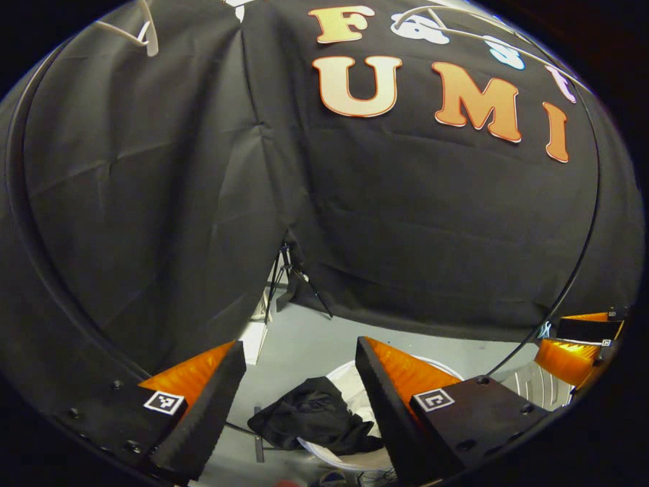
Is the spot at pixel (456, 145) more distant from the camera than 17 in? Answer yes or no.

Yes

the depth at the spot at pixel (208, 93) in inches?

Approximately 21.1 in

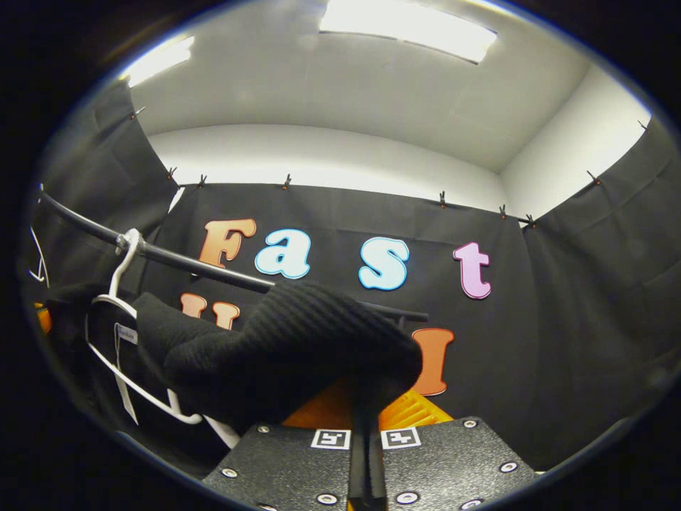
Is the spot at pixel (187, 243) more distant from the camera than 22 in? Answer yes or no.

Yes

the depth at the spot at pixel (489, 357) in inches?

Approximately 26.5 in

